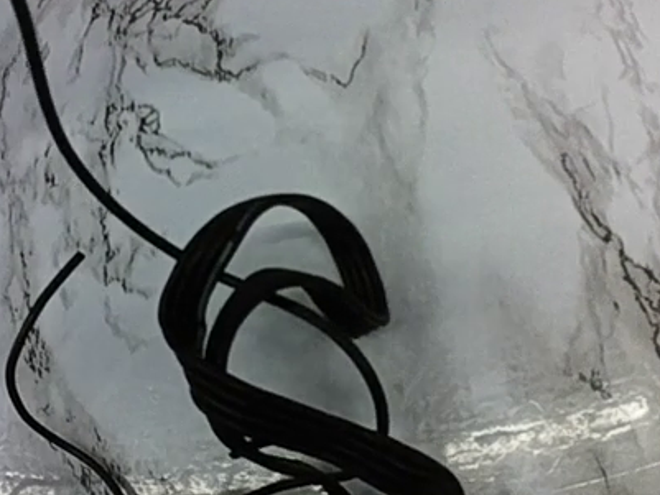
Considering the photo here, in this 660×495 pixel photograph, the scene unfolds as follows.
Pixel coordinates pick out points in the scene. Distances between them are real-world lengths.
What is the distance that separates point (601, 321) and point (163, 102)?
110mm

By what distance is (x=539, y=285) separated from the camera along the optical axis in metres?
0.108

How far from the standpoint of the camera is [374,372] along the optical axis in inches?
4.19

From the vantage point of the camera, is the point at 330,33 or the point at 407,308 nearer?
the point at 407,308

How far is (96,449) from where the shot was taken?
0.107 meters

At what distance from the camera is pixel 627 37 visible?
0.401ft

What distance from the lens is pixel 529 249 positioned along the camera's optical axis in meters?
0.110

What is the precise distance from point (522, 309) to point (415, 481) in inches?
1.56

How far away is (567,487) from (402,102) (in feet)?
0.286

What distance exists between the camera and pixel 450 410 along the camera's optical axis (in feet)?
0.337

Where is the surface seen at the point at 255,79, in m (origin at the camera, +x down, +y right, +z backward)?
(-0.040, -0.017, -0.129)

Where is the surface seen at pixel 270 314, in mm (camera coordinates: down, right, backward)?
(13, -12, -112)

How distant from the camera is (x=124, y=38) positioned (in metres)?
0.139

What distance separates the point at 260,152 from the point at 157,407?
0.193 feet

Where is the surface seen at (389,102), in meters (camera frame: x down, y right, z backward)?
(-0.032, 0.013, -0.123)

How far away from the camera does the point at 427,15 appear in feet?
0.424

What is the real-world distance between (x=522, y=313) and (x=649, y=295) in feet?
0.093

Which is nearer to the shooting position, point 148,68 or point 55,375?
point 55,375

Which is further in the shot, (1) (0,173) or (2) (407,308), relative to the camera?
(1) (0,173)

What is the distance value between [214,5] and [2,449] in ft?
0.402

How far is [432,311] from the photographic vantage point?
0.357 feet
